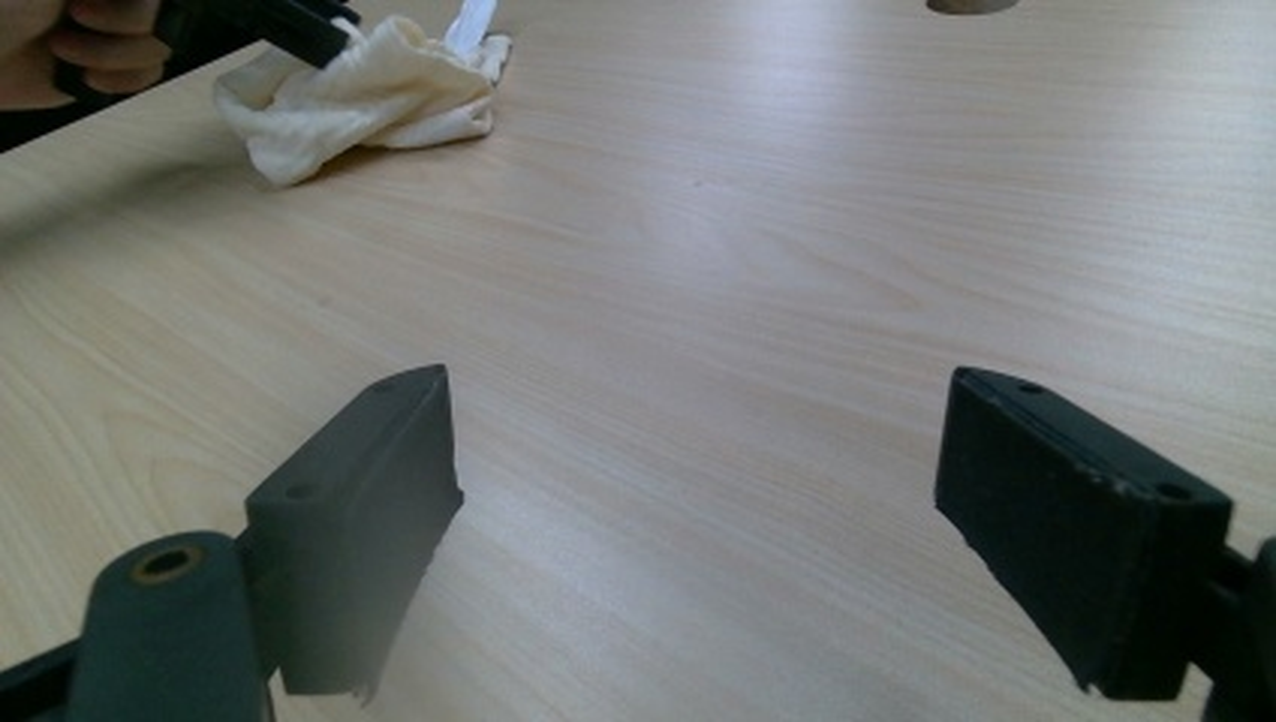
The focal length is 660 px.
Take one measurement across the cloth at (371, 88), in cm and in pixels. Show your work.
Actual size ≈ 17.4 cm
Opposite edges: (229, 124), (507, 55)
Size in the image = √((507 − 229)² + (124 − 55)²) = 286 px
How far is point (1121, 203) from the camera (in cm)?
22.7
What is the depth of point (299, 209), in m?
0.327
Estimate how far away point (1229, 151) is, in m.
0.237
